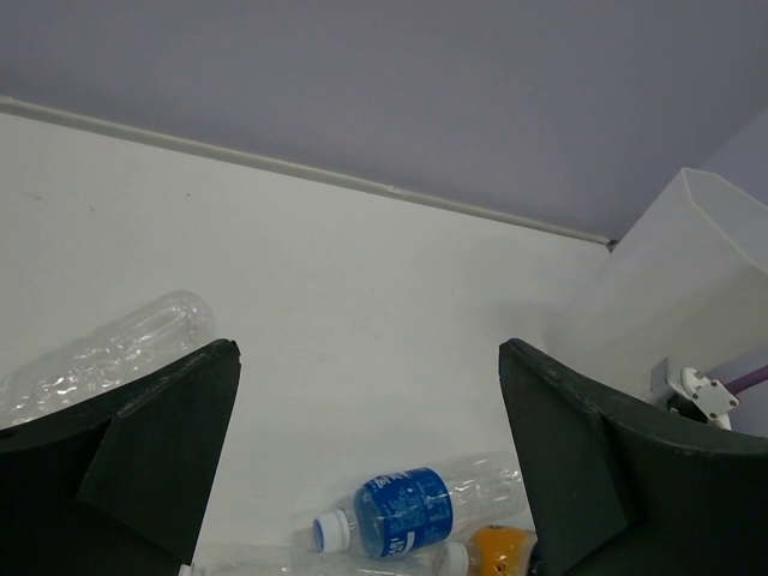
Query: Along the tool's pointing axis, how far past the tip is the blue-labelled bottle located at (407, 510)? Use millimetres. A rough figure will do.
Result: About 24 millimetres.
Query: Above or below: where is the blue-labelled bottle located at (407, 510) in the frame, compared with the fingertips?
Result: Below.
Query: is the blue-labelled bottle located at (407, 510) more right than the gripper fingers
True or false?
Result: true
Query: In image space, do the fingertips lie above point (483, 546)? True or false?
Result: True.
